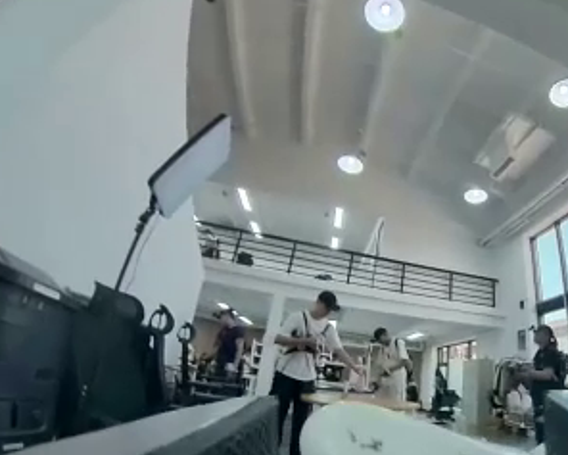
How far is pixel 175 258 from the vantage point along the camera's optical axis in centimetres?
363.7

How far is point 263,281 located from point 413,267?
3570mm

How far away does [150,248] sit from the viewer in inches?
115.77

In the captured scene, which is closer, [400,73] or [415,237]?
[400,73]

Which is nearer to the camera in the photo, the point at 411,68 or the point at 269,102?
the point at 411,68

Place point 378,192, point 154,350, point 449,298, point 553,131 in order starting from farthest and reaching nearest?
point 378,192, point 449,298, point 553,131, point 154,350

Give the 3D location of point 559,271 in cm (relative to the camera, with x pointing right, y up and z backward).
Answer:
(569.2, -87.7, -415.9)

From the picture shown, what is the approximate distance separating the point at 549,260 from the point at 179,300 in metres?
7.201

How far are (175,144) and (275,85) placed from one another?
4.040 metres

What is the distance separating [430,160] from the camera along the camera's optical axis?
633.4 cm

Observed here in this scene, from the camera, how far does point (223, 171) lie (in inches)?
307.92

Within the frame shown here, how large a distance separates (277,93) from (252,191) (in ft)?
7.794

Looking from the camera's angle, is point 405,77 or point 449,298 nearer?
point 405,77

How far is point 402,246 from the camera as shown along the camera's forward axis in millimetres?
6849

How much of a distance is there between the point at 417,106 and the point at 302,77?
2.528m

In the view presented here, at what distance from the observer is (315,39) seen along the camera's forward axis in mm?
5250

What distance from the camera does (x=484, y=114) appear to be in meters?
4.681

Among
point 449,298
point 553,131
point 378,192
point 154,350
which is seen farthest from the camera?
point 378,192

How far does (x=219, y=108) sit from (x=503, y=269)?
828.7 centimetres

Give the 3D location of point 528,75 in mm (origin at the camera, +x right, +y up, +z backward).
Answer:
(3968, 2952, -3592)

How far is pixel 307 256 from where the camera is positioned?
7.077 metres

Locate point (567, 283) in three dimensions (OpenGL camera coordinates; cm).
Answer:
(558.3, -108.8, -384.5)

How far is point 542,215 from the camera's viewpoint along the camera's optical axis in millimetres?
4824
